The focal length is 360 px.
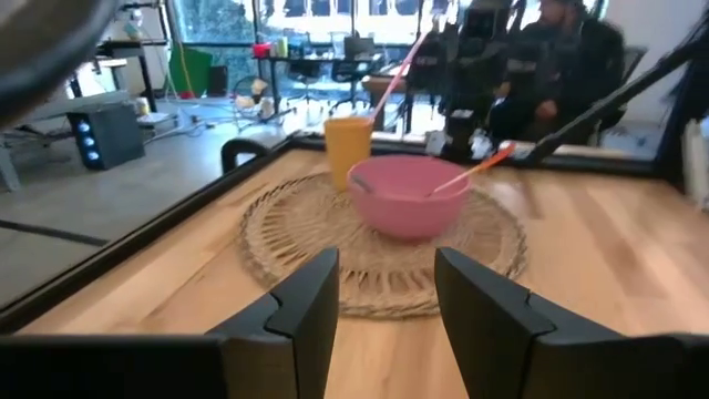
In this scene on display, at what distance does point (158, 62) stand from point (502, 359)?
5593 millimetres

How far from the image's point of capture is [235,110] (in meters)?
4.610

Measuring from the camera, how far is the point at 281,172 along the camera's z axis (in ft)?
2.247

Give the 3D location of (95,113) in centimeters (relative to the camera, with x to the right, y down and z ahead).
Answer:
(-222.8, -76.1, 302.8)

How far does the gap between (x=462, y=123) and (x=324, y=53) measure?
411.2 cm

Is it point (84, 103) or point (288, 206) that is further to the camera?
point (84, 103)

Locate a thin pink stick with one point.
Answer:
[397,78]

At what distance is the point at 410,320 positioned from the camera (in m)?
0.333

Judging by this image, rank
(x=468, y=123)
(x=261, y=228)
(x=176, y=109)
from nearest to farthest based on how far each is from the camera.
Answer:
(x=261, y=228), (x=468, y=123), (x=176, y=109)

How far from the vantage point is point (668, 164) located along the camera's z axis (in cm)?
62.6

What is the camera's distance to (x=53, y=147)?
3627 millimetres

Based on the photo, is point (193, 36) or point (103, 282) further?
point (193, 36)

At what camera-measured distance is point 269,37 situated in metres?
4.575

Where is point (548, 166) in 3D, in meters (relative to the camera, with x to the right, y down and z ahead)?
(0.371, -0.070, 0.689)

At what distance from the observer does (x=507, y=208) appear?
1.786ft

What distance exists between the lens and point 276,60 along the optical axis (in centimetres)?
437.2

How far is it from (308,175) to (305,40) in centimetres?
427.2

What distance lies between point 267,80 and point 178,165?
191.7 centimetres
